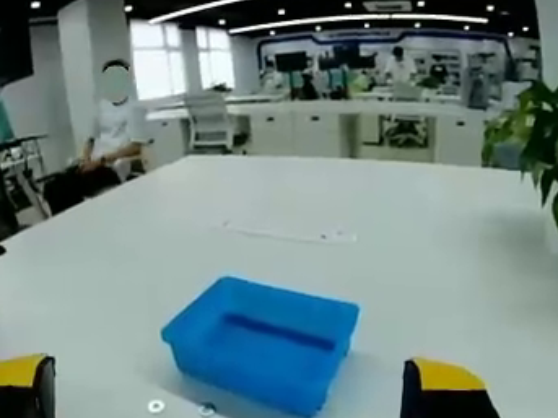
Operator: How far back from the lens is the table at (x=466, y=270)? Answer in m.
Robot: 0.46 m
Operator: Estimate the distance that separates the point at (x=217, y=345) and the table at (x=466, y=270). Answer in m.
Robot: 0.37 m
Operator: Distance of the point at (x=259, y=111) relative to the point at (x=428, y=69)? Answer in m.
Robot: 3.84 m
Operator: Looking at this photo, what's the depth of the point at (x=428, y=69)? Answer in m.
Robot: 5.07 m
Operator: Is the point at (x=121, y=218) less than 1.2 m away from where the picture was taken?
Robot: Yes
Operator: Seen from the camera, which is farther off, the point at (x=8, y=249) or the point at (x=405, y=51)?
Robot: The point at (x=405, y=51)
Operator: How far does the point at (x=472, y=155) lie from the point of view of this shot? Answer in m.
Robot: 2.34 m
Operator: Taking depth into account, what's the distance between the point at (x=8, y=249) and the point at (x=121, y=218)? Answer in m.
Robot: 0.28 m
